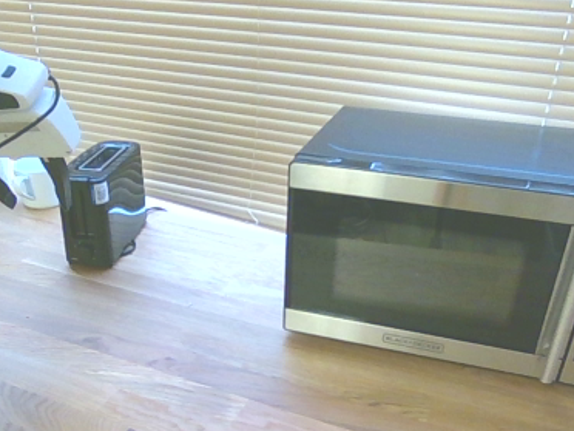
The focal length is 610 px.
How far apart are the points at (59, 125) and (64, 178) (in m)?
0.103
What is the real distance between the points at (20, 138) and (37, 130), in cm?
2.9
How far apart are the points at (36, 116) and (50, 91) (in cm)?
3.6
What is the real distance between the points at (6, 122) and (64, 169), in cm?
9.3
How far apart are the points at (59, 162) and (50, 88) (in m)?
0.099
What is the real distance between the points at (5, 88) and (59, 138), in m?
0.076
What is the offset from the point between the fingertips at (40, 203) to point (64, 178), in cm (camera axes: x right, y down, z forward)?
4.7, -2.5, -4.8
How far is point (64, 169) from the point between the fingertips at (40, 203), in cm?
7.9
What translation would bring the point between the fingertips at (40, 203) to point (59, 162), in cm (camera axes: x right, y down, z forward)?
4.7, -4.0, -6.8
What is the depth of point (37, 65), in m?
0.678
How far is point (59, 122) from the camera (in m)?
0.693
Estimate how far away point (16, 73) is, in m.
0.664
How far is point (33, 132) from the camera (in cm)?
70.6
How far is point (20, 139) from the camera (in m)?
0.719
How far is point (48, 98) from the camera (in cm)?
68.5
